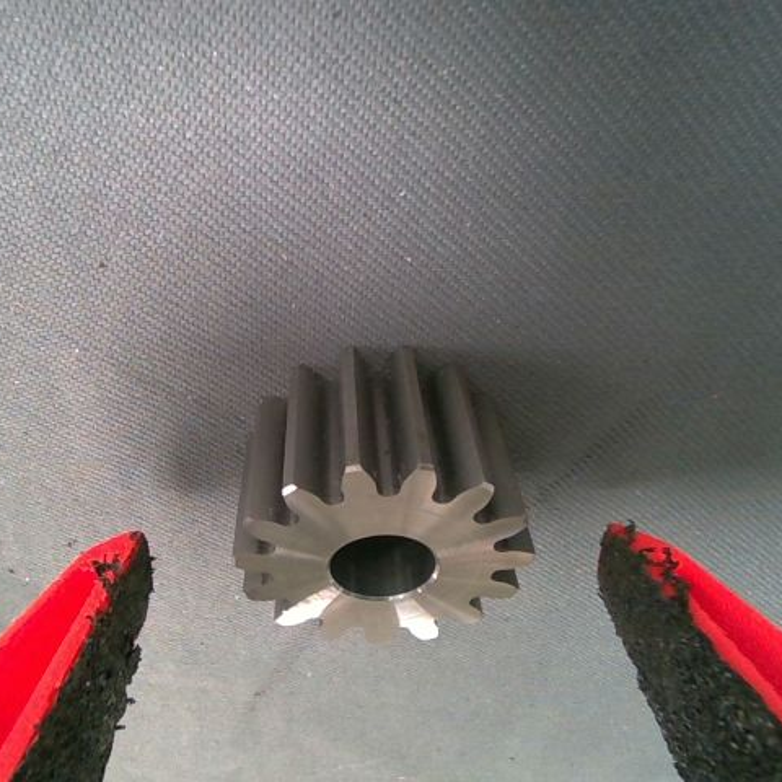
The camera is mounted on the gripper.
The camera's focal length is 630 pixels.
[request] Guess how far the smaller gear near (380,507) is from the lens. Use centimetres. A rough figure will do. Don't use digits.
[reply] eight centimetres
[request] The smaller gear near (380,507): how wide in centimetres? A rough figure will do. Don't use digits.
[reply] four centimetres
